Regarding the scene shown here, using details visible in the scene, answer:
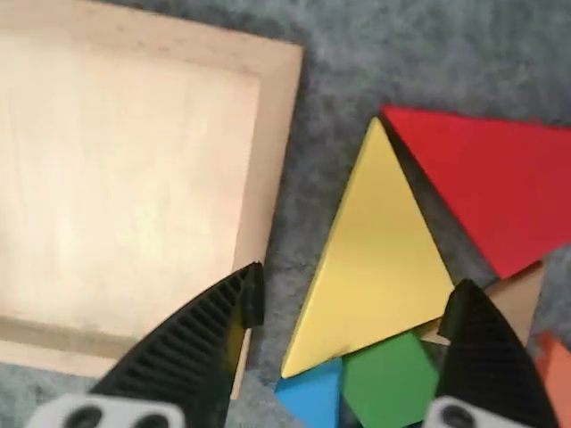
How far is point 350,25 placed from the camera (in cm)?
11.4

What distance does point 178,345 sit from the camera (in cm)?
9.0

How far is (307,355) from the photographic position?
0.147 meters

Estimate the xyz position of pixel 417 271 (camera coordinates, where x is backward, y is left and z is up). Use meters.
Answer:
(-0.133, -0.045, -0.020)

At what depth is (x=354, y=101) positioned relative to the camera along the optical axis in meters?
0.121

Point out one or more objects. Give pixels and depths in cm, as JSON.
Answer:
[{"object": "yellow triangle", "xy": [379, 232], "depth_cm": 12.9}, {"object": "red triangle", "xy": [491, 187], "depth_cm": 12.2}]

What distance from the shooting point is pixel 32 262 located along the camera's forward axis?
5.65 inches

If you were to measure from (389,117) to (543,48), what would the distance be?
47 mm

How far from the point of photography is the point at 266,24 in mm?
114

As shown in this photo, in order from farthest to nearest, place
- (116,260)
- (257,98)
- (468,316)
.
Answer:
(116,260) > (257,98) > (468,316)

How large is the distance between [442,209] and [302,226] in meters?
0.046

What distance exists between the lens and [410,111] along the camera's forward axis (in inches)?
4.55

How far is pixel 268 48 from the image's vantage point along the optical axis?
0.360ft

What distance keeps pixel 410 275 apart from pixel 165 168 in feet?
0.285

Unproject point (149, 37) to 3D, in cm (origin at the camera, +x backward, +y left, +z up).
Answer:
(-10.9, 3.5, 4.6)

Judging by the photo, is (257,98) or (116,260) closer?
(257,98)

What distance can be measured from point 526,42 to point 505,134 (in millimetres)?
26

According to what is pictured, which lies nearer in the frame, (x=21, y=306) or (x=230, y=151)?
(x=230, y=151)
